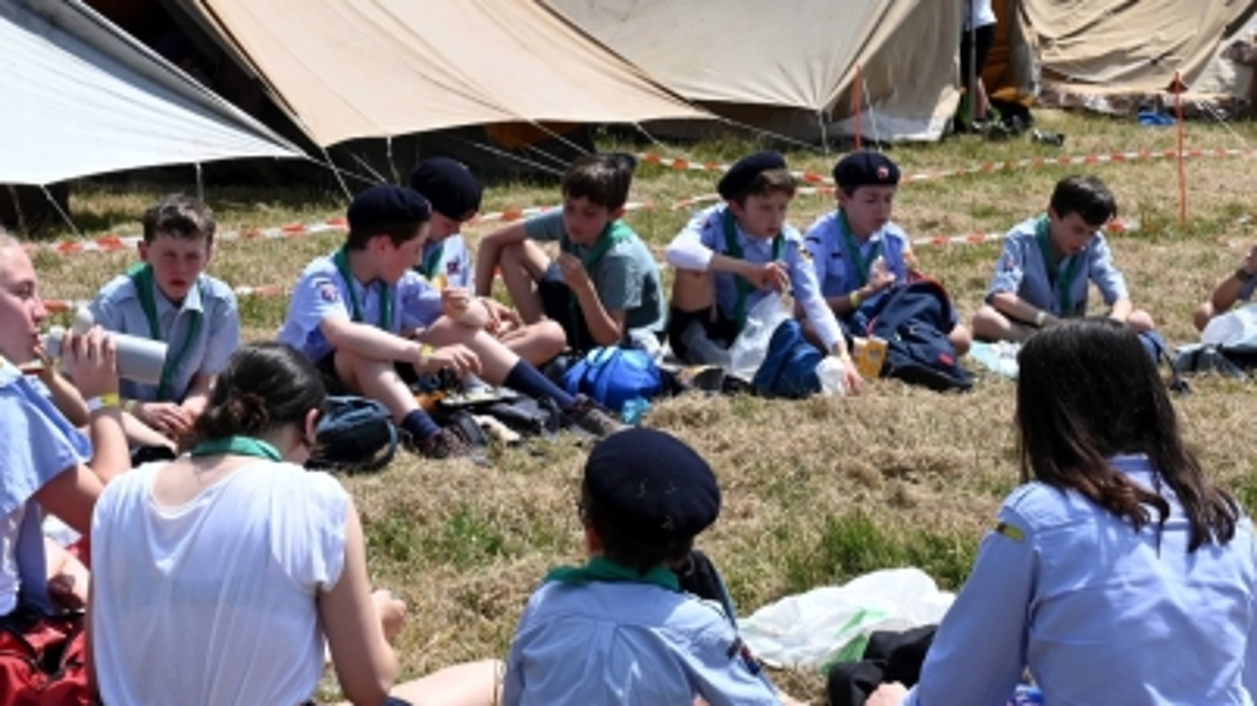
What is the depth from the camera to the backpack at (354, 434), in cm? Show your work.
Edge pixels: (315, 437), (399, 437)
Real size across the line of sight: about 23.8 cm
Apparent size = 399 - 315 = 84 px
Focal length: about 2190 px
Distance = focal length * real size / apparent size = 2190 * 23.8 / 84 = 620.5 cm
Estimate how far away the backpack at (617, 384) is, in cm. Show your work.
Edge pixels: (576, 357), (656, 397)
Real size across the line of sight: about 28.7 cm
Apparent size = sqrt((656 - 576)^2 + (397 - 357)^2) = 89 px
Distance = focal length * real size / apparent size = 2190 * 28.7 / 89 = 706.2 cm
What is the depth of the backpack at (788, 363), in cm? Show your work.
Edge pixels: (789, 318), (789, 399)
Real size across the line of sight: about 26.5 cm
Apparent size = 399 - 318 = 81 px
Distance = focal length * real size / apparent size = 2190 * 26.5 / 81 = 716.5 cm
